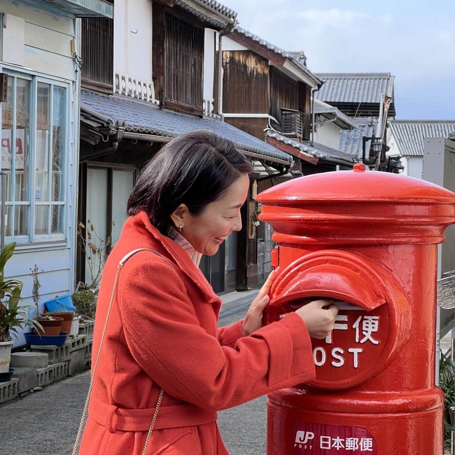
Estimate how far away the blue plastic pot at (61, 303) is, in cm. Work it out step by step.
Edges: (44, 308), (72, 300)
Actual size ≈ 31.1 cm
Size in the image = √((72 - 44)² + (308 - 300)²) = 29 px
Focal length ≈ 710 px
Distance from the camera = focal length × actual size / size in the image = 710 × 31.1 / 29 = 761.4 cm
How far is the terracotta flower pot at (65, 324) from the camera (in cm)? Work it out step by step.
Edges: (49, 313), (74, 313)
Actual size ≈ 24.4 cm
Size in the image = 74 - 49 = 25 px
Distance from the camera = focal length × actual size / size in the image = 710 × 24.4 / 25 = 693.0 cm
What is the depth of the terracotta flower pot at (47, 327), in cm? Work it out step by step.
Edges: (34, 320), (63, 320)
Actual size ≈ 27.4 cm
Size in the image = 63 - 34 = 29 px
Distance from the camera = focal length × actual size / size in the image = 710 × 27.4 / 29 = 670.8 cm
